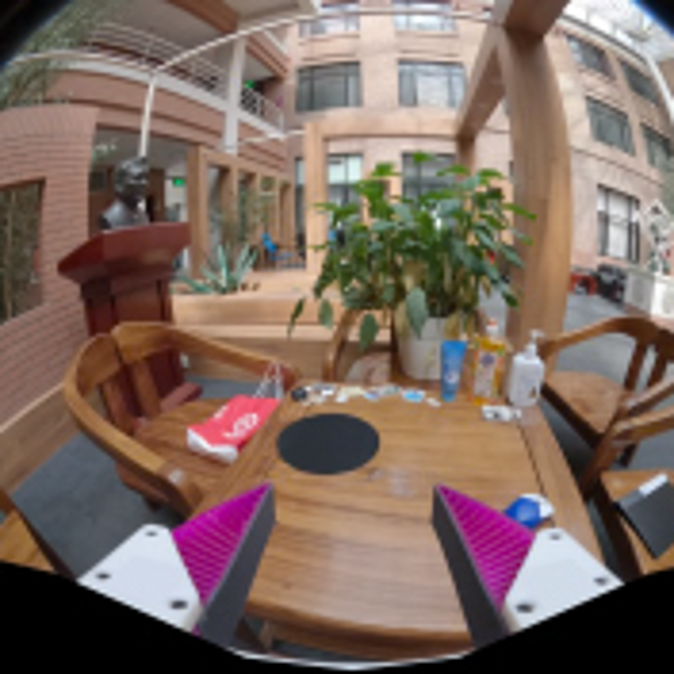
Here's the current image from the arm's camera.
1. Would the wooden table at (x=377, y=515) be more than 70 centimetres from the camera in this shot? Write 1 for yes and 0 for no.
0
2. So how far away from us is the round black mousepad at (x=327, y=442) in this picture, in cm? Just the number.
67.9
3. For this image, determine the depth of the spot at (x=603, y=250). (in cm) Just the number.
538.6
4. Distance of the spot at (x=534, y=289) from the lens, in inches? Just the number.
64.6
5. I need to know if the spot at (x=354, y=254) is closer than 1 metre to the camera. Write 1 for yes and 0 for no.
0
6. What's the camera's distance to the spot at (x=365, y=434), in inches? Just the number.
27.5
